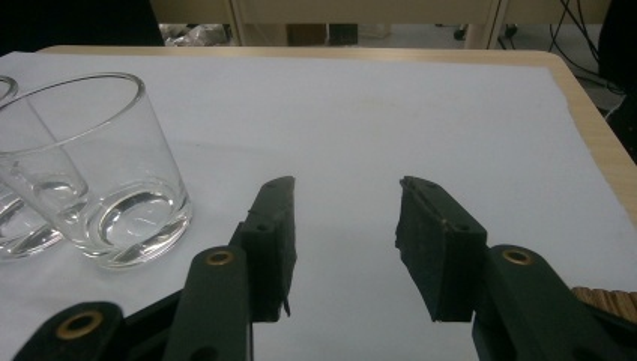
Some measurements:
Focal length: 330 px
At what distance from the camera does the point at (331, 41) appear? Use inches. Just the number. 88.3
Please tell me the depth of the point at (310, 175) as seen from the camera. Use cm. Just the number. 22.8
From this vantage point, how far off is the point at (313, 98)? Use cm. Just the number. 30.6
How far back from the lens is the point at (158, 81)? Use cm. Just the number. 36.6
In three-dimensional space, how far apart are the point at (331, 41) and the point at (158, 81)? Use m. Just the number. 2.079
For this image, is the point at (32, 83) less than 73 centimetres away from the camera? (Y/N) Y
